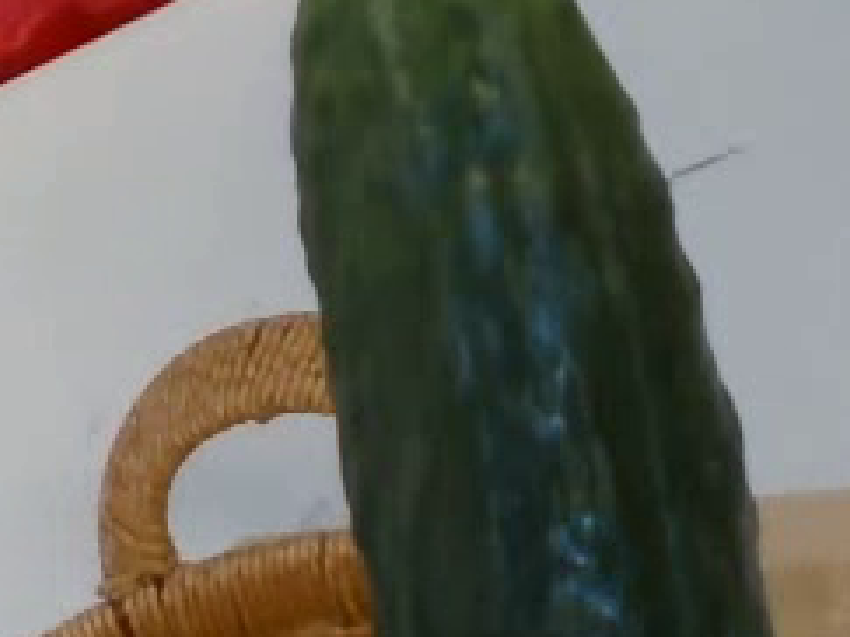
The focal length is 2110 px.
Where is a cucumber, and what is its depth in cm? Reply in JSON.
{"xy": [540, 418], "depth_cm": 16.3}
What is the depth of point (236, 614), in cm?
46.9
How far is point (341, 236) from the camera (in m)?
0.177
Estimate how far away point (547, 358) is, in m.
0.164
